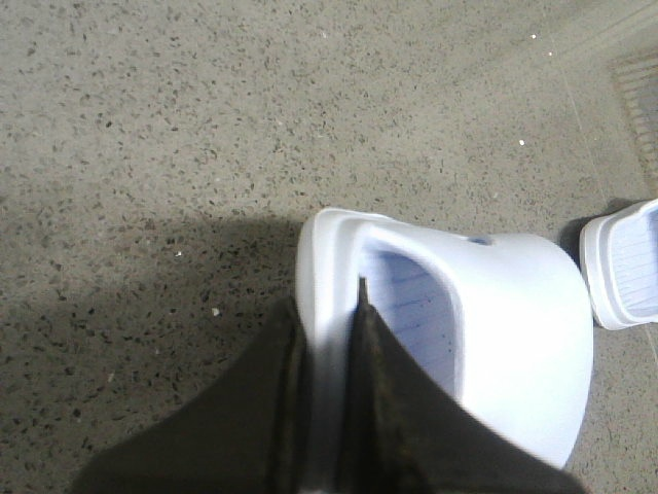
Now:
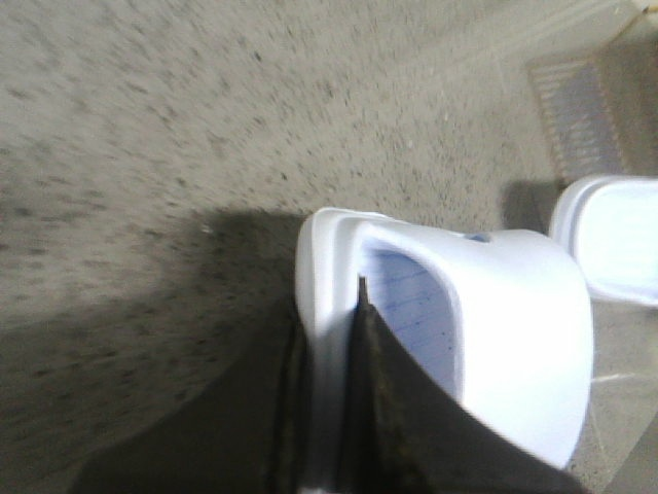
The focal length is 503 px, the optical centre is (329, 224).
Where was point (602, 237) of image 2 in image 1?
out of view
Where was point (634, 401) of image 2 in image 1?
out of view
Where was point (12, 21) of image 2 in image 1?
[230, 164]
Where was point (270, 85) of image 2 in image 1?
[386, 171]
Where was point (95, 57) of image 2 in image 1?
[276, 177]
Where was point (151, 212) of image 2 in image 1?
hidden
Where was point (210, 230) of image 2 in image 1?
hidden
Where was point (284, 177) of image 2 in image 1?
hidden
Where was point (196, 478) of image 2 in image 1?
on the gripper
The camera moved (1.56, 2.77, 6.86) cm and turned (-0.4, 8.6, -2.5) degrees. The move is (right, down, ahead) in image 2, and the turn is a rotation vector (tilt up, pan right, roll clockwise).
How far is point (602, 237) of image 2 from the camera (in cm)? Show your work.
In image 1: out of view, so can't triangulate
Estimated depth ≈ 35.6 cm
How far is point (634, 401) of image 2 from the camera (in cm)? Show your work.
In image 1: out of view, so can't triangulate
Estimated depth ≈ 43.9 cm
